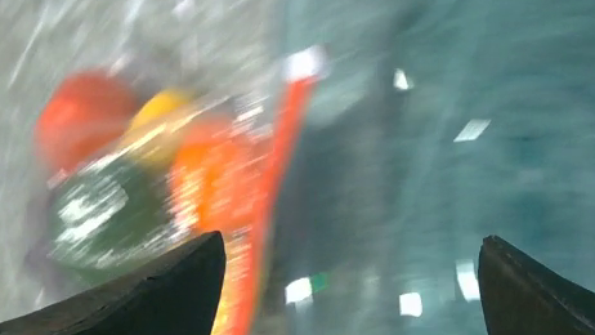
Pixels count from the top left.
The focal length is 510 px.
the green fruit at (x=111, y=226) along-axis distance ahead of gripper: 3in
the green fruit at (x=111, y=226) lateral side relative to the gripper: Left
